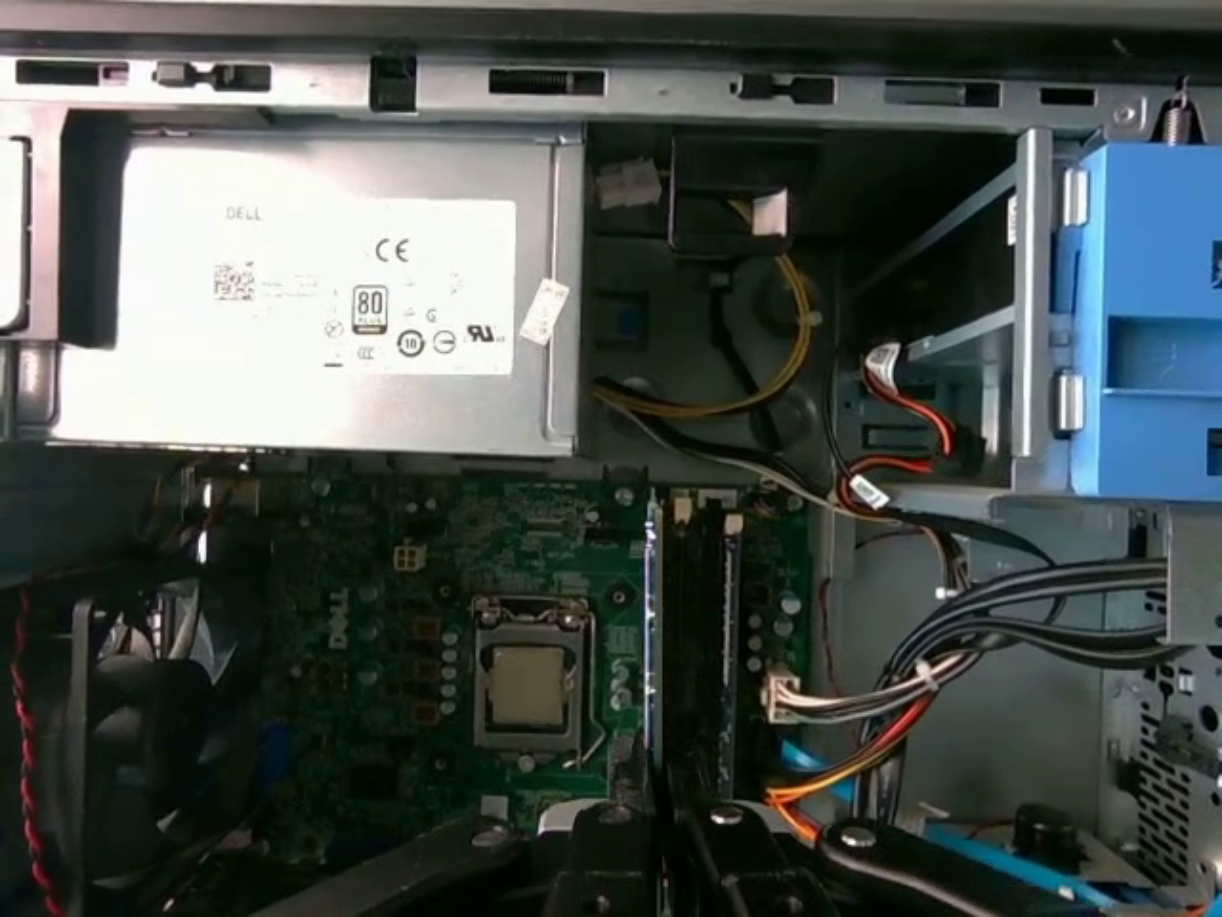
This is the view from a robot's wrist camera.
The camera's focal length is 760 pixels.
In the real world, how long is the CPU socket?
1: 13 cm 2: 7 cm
2: 7 cm

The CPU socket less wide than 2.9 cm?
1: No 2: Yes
1: No

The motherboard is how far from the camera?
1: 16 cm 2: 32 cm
2: 32 cm

